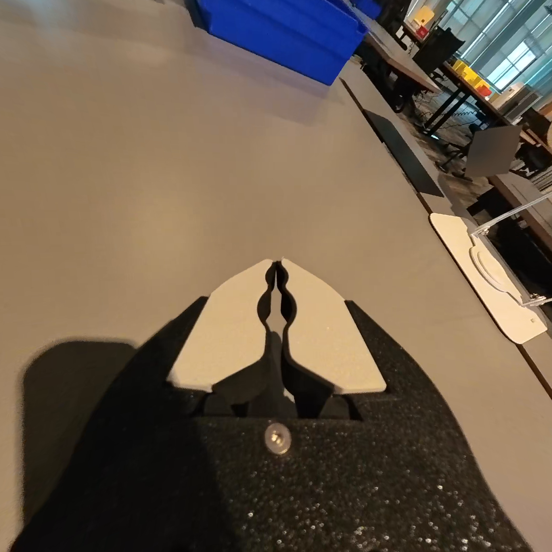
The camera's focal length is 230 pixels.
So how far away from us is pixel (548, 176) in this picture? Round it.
4.40 metres

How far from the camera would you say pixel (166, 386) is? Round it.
0.06 metres

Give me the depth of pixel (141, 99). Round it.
0.23 metres

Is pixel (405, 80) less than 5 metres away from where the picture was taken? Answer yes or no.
yes

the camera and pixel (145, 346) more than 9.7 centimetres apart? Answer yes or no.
no

